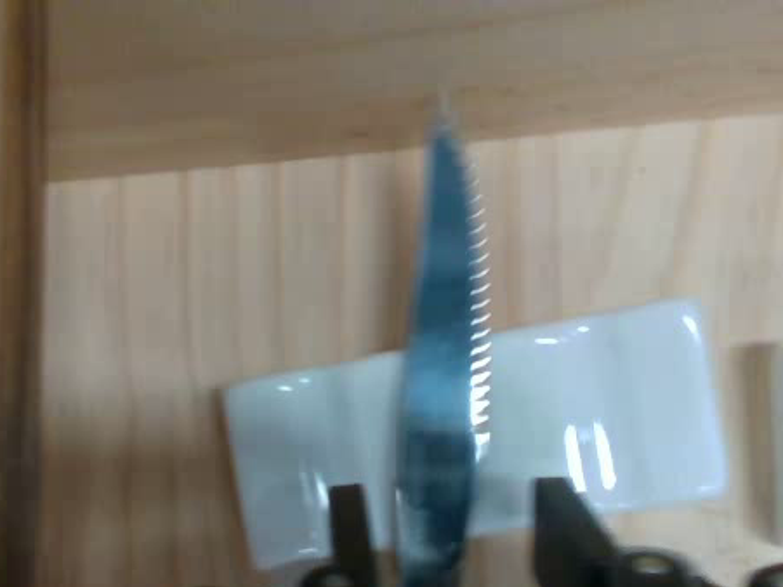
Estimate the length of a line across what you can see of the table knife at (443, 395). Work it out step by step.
Actual size ≈ 1.9 cm
Opposite edges: (400, 394), (487, 396)
Apparent size = √((487 - 400)² + (396 - 394)²) = 87 px
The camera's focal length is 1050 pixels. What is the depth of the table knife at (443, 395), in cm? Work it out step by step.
Distance from the camera = focal length · actual size / apparent size = 1050 · 1.9 / 87 = 22.9 cm
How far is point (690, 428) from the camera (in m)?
0.232
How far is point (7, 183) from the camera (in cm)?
16.7
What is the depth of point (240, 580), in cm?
25.7
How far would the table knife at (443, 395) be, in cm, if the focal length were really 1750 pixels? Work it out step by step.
Distance from the camera = focal length · actual size / apparent size = 1750 · 1.9 / 87 = 38.2 cm
